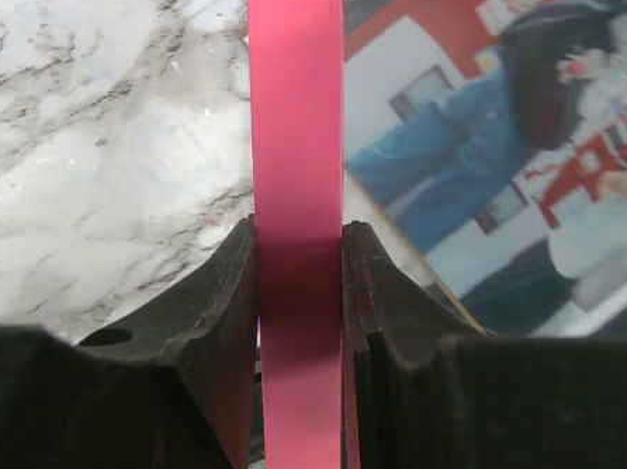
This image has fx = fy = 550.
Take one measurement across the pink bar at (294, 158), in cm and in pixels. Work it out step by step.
Real size ≈ 1.9 cm
Edges: (253, 158), (340, 158)
Size in the image = 340 − 253 = 87 px
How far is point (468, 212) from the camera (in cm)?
32.0
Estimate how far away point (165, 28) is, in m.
0.25
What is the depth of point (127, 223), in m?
0.28
